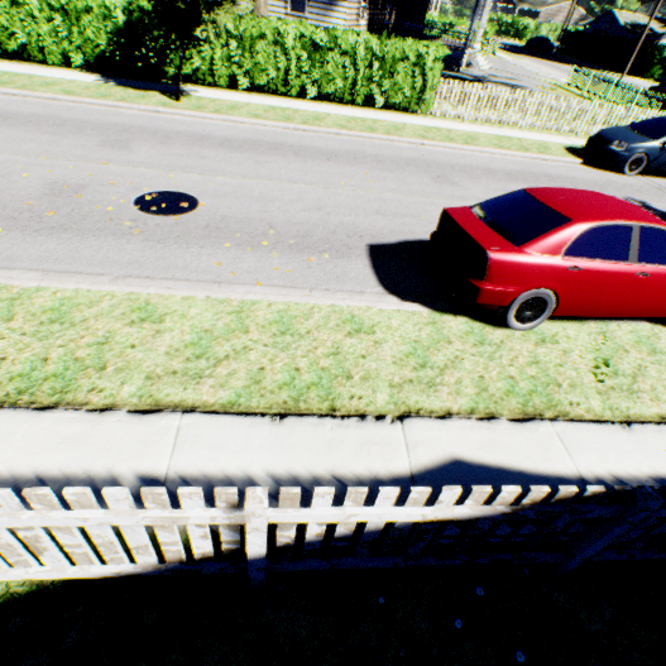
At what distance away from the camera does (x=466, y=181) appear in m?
10.8

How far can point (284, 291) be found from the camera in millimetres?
6031

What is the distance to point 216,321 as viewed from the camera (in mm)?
5146

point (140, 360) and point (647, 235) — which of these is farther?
point (647, 235)

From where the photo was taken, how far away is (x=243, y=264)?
6.42m

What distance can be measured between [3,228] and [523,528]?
7.95 metres

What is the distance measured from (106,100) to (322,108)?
6.85 meters

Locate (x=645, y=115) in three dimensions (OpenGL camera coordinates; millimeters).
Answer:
(12869, 8947, -16656)

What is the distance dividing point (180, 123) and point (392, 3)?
862 inches

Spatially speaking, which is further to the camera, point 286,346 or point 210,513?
point 286,346

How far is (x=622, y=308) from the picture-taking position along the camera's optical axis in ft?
19.2

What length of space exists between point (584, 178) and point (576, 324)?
28.9 ft

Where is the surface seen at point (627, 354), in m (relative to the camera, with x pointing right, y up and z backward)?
(4.19, -0.31, -5.69)

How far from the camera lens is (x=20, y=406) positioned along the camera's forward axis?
389 centimetres

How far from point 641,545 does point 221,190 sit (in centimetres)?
847

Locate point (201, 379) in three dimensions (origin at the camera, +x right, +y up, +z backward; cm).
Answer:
(-142, -51, -439)

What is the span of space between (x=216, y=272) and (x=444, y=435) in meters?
4.05

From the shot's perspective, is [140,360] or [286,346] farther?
[286,346]

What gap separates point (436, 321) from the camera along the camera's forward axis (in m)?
5.72

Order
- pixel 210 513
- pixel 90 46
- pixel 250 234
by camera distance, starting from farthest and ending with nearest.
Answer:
pixel 90 46
pixel 250 234
pixel 210 513

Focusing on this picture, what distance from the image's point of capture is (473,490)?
2446mm

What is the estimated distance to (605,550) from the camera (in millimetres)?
3286

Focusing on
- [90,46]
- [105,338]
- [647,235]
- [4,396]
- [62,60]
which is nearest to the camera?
[4,396]
